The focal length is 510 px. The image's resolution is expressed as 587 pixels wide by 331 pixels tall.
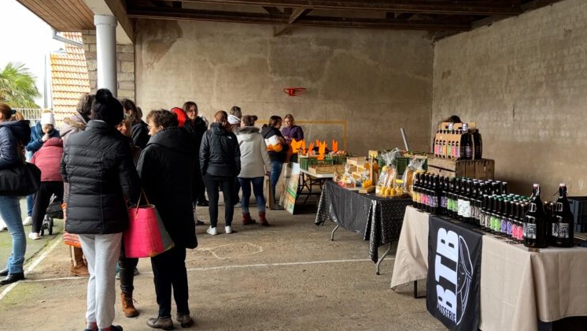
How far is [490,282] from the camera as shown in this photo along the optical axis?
9.97ft

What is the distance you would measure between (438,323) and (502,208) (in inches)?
45.4

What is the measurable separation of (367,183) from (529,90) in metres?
4.75

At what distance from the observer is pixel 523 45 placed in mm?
8952

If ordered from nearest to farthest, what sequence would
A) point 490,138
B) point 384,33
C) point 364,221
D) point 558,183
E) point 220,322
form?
point 220,322 → point 364,221 → point 558,183 → point 490,138 → point 384,33

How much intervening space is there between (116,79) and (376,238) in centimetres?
534

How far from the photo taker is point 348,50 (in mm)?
11511

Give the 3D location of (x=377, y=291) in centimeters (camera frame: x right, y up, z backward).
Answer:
(74, -111, -446)

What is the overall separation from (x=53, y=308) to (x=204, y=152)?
3.01 m

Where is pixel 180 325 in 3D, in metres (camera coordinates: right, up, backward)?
(-0.83, -1.18, -3.72)

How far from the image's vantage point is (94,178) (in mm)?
3154

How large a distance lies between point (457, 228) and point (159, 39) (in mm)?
8877

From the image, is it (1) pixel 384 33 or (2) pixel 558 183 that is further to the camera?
(1) pixel 384 33

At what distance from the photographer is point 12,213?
4.73 metres

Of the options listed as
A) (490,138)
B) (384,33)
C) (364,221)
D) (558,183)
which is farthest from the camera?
(384,33)

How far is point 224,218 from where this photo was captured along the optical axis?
7.54 metres

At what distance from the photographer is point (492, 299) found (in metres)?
3.02

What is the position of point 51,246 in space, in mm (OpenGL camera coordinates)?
(-2913, -973, -6152)

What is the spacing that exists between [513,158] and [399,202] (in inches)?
210

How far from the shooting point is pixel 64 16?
9.31m

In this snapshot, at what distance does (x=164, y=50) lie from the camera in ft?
35.3

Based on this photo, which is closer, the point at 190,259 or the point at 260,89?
the point at 190,259

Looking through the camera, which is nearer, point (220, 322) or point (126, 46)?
point (220, 322)
